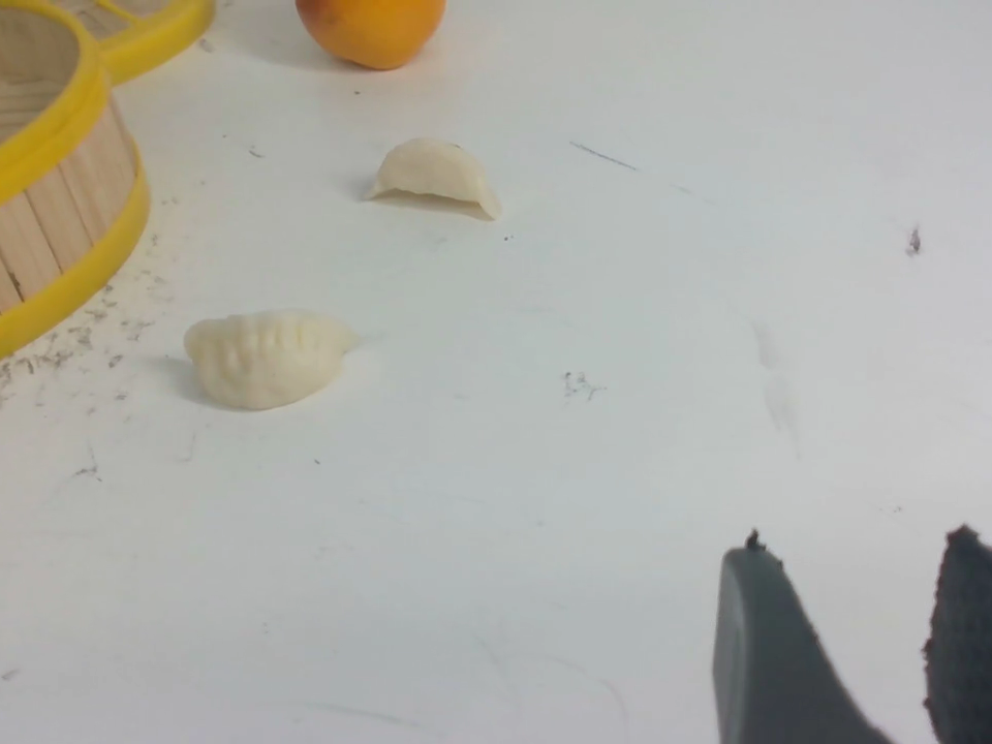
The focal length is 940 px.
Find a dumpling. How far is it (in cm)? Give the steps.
Position in the image: (266, 354)
Edges: (195, 369), (349, 350)
Apparent size = sqrt((349 - 195)**2 + (369 - 350)**2) = 155 px
True size ~ 5.2 cm
Depth = focal length * true size / apparent size = 940 * 5.2 / 155 = 31.5 cm
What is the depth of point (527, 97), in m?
0.47
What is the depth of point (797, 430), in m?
0.29
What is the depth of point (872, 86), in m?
0.45
